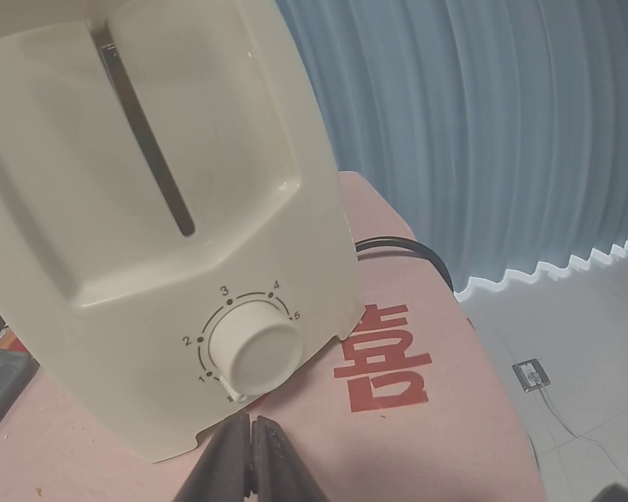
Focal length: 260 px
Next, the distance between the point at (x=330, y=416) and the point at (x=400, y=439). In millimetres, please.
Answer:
28 millimetres
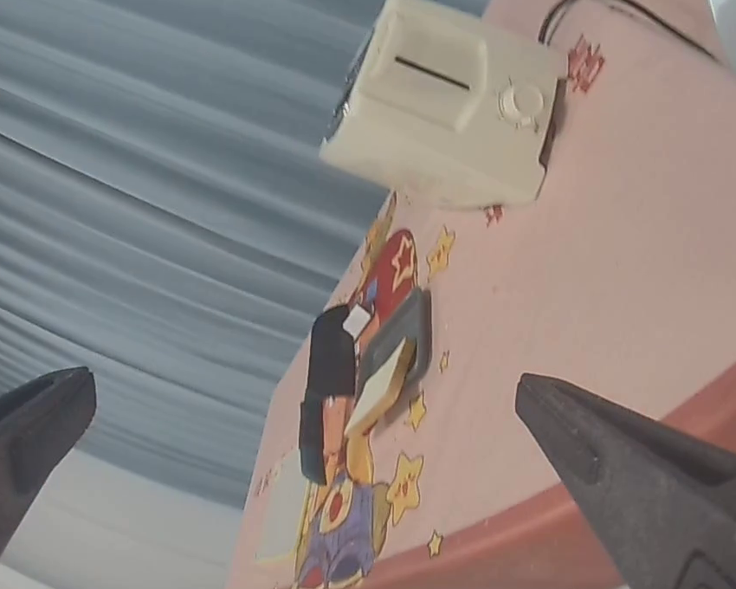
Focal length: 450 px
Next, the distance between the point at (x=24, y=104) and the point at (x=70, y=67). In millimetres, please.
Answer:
279 millimetres
